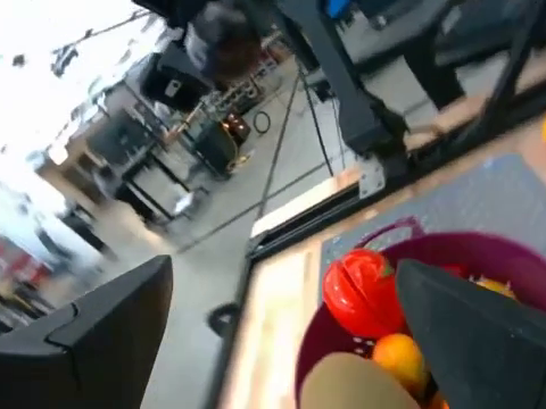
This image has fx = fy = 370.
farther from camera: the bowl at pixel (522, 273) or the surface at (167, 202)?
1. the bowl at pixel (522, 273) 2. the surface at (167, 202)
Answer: 2. the surface at (167, 202)
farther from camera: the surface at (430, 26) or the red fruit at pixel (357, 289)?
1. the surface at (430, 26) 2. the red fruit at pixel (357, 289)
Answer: 1. the surface at (430, 26)
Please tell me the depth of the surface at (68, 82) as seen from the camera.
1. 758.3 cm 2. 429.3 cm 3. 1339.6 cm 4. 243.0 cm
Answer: 2. 429.3 cm
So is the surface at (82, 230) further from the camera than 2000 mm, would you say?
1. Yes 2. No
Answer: 1. Yes
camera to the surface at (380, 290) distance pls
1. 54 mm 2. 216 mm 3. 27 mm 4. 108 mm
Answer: 2. 216 mm
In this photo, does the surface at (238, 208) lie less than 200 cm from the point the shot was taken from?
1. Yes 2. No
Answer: 2. No
